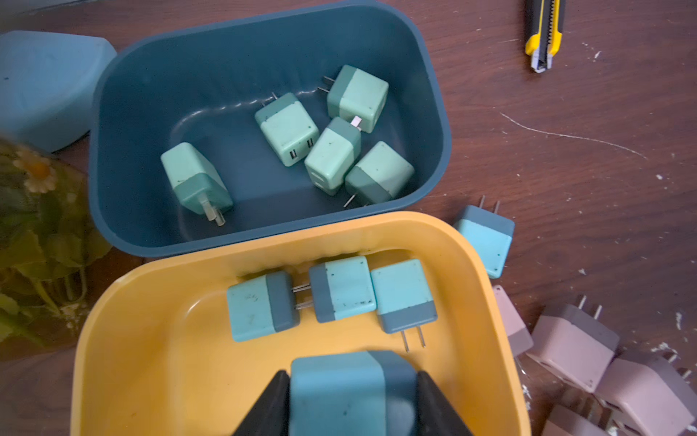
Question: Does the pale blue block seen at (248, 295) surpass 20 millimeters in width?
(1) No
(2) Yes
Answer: 2

